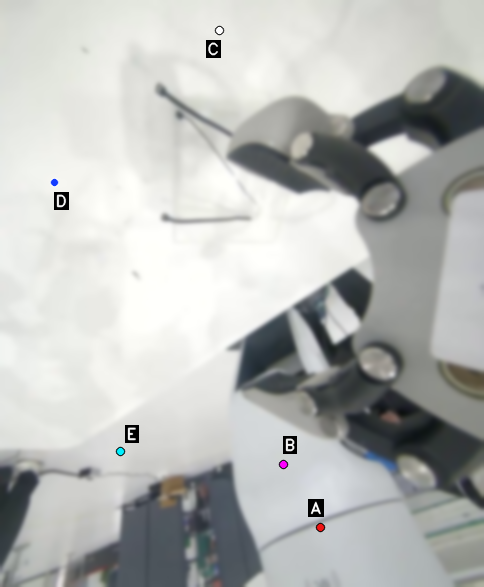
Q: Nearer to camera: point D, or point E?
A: Point D
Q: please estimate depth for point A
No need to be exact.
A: Approx. 0.28 meters
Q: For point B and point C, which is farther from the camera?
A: Point B
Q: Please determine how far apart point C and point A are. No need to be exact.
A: Approx. 0.48 meters
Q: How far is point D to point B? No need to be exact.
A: Approx. 0.43 meters
